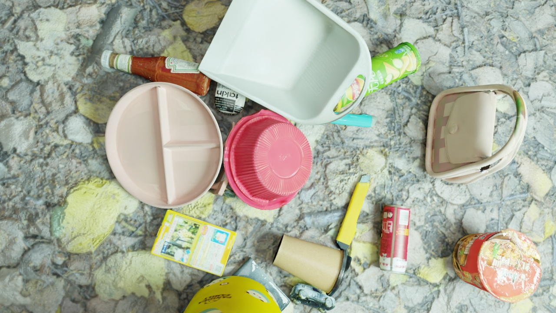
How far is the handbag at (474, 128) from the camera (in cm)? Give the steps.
Opposite edges: (427, 133), (525, 133)
Actual size across the view ≈ 19.1 cm
Size in the image = 525 − 427 = 98 px
Focal length ≈ 400 px
Depth = focal length × actual size / size in the image = 400 × 19.1 / 98 = 78.0 cm
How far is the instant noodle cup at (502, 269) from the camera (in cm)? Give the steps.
Opposite edges: (453, 265), (540, 265)
Actual size across the view ≈ 17.8 cm
Size in the image = 540 − 453 = 87 px
Depth = focal length × actual size / size in the image = 400 × 17.8 / 87 = 81.8 cm
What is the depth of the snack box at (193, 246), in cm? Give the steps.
Opposite edges: (158, 231), (229, 255)
Actual size across the view ≈ 14.1 cm
Size in the image = √((229 − 158)² + (255 − 231)²) = 75 px
Depth = focal length × actual size / size in the image = 400 × 14.1 / 75 = 75.2 cm
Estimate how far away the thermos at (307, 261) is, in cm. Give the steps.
Opposite edges: (279, 243), (342, 276)
Actual size across the view ≈ 13.7 cm
Size in the image = √((342 − 279)² + (276 − 243)²) = 71 px
Depth = focal length × actual size / size in the image = 400 × 13.7 / 71 = 77.2 cm
